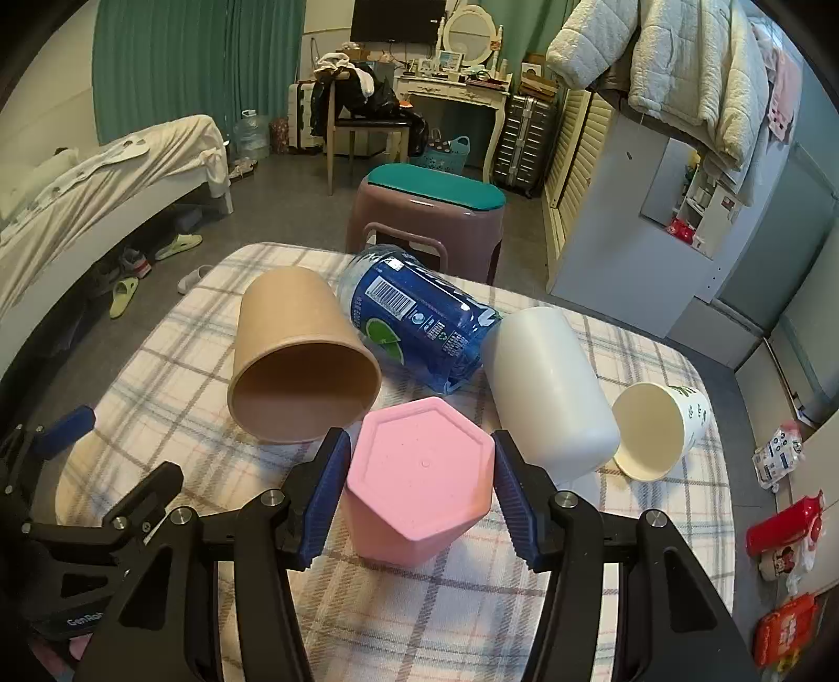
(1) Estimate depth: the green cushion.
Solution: approx. 63.3 centimetres
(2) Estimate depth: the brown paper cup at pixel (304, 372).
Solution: approx. 22.8 centimetres
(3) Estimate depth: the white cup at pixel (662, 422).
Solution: approx. 16.8 centimetres
